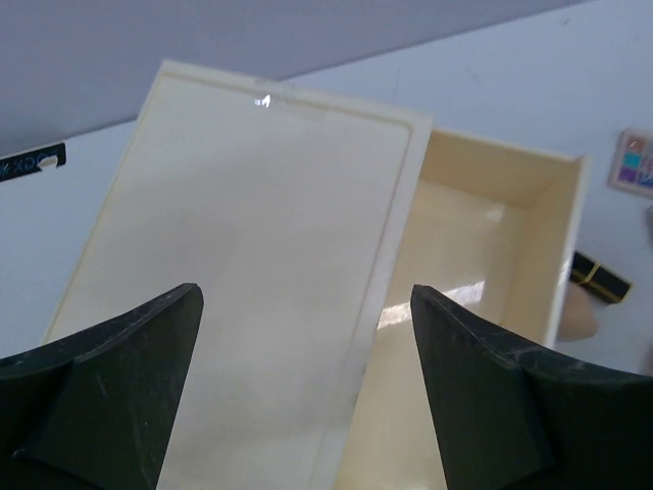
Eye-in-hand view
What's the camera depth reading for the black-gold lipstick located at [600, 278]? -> About 402 mm.
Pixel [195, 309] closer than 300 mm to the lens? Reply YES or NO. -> YES.
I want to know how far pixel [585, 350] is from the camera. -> About 404 mm.
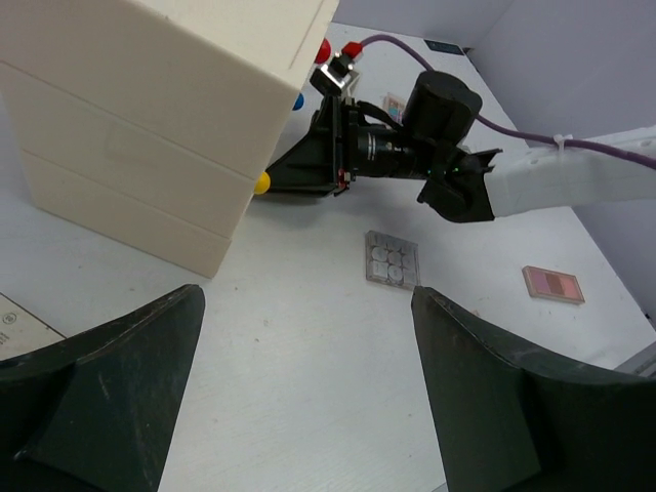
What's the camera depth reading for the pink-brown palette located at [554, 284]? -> About 604 mm.
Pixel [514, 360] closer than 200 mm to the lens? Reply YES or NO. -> YES.
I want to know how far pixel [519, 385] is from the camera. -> About 68 mm.
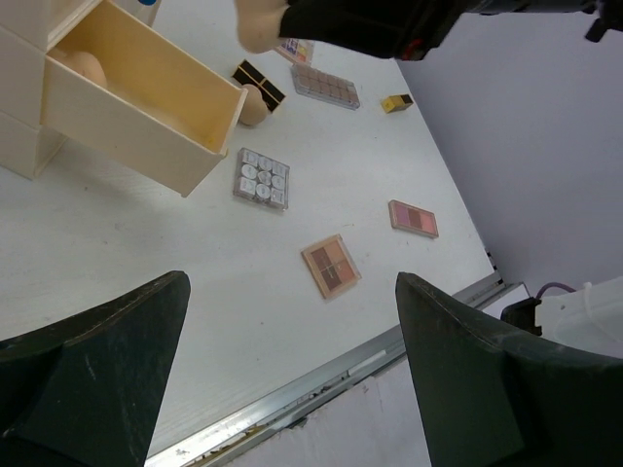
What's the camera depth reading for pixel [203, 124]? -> About 334 mm.
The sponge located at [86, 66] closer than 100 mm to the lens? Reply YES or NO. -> NO.
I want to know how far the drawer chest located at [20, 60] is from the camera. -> About 222 mm.
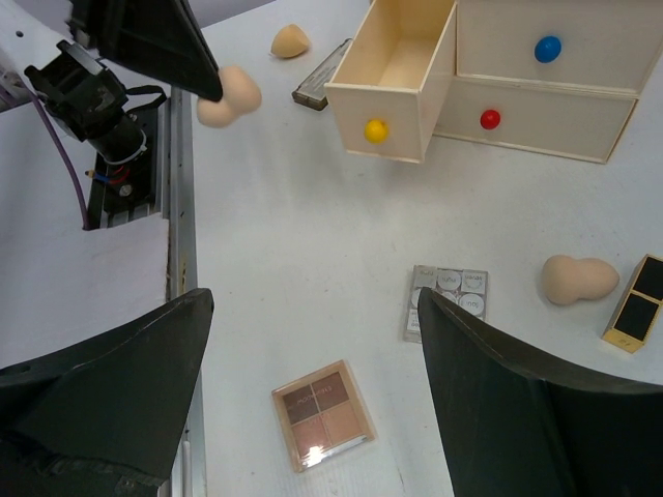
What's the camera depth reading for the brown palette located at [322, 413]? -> About 331 mm.
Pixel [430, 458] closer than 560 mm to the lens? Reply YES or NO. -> YES.
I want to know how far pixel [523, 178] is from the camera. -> About 405 mm.
